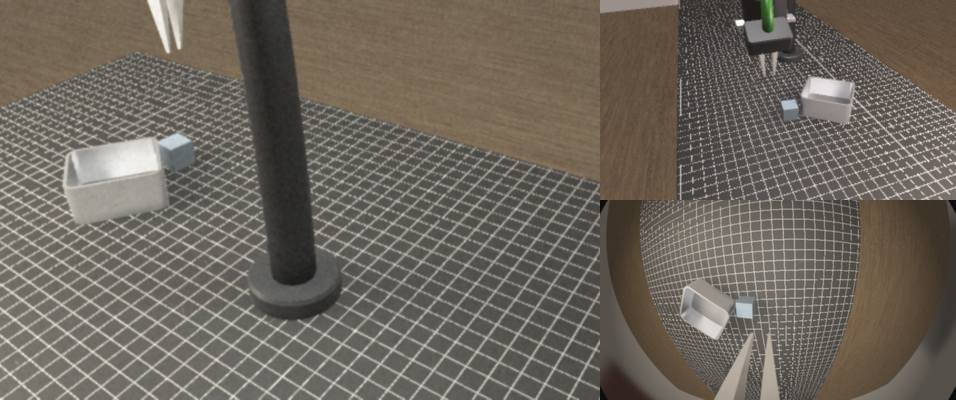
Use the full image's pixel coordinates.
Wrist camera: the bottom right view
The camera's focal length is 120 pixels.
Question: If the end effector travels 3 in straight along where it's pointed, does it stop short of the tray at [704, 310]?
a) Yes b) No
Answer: a

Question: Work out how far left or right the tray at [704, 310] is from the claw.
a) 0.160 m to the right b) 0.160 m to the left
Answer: b

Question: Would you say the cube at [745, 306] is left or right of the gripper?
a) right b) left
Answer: b

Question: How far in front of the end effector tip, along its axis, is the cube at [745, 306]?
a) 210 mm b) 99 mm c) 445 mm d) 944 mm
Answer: b

